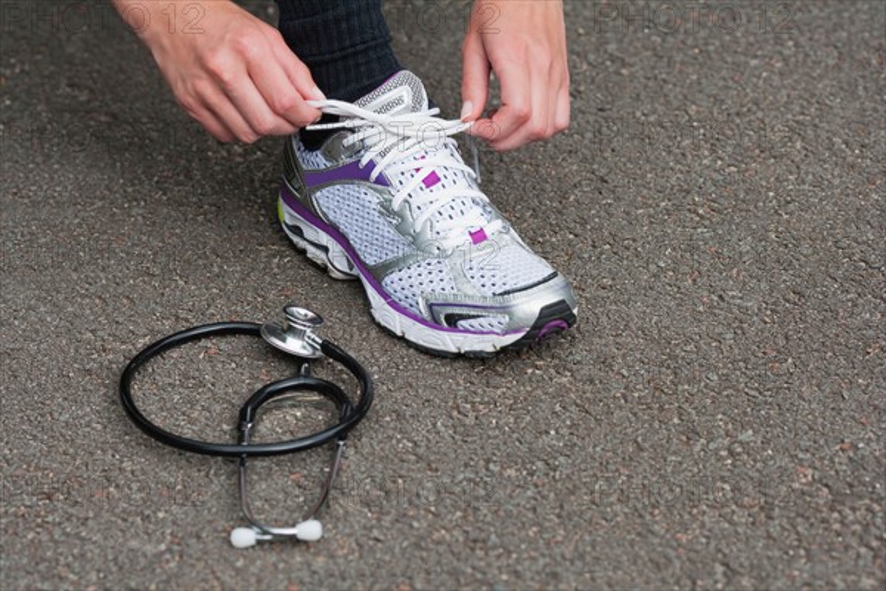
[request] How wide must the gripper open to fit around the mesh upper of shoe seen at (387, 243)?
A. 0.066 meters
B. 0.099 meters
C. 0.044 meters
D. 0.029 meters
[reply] B
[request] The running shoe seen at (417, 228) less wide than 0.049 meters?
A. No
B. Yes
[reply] A
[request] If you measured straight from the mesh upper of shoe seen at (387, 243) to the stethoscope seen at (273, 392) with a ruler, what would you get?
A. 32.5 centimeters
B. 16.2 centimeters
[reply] B
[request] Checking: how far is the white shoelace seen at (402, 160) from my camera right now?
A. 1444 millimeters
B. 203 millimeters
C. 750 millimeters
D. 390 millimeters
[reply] A
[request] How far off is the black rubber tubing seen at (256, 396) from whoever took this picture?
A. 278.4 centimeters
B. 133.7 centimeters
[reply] B
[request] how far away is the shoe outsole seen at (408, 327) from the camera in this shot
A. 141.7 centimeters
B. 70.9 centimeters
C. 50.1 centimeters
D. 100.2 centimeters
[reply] A
